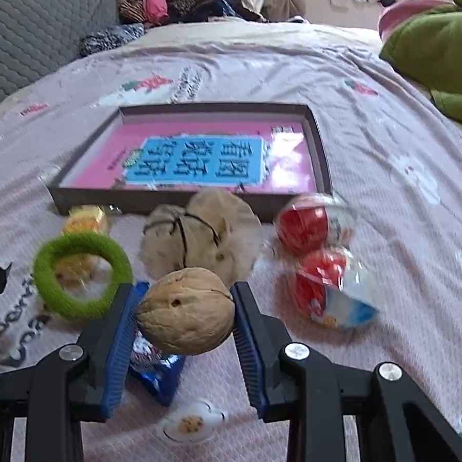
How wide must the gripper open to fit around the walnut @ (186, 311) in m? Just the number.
0.032
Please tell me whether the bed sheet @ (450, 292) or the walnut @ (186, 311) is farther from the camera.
bed sheet
